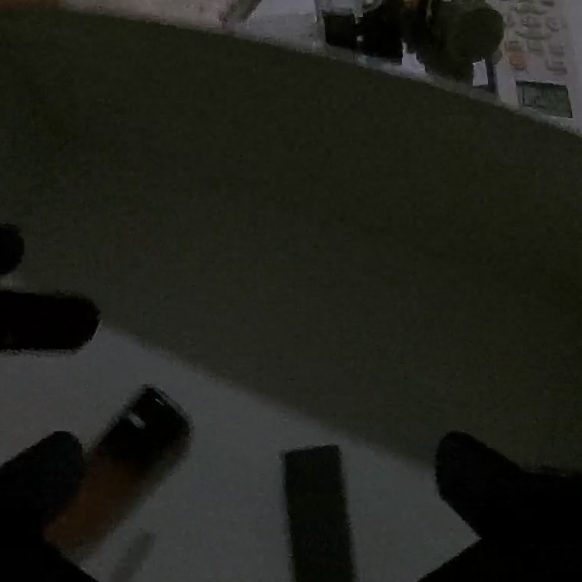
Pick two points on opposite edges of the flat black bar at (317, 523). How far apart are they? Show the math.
Real size ≈ 2.7 cm
Opposite edges: (288, 528), (349, 519)
Apparent size = √((349 - 288)² + (528 - 519)²) = 62 px
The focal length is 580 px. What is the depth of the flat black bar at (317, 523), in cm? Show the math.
Distance = focal length × real size / apparent size = 580 × 2.7 / 62 = 25.3 cm
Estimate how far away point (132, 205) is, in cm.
30.9
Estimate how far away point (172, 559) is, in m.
0.243
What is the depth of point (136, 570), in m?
0.245
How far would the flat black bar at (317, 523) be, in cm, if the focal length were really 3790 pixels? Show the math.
Distance = focal length × real size / apparent size = 3790 × 2.7 / 62 = 165.0 cm
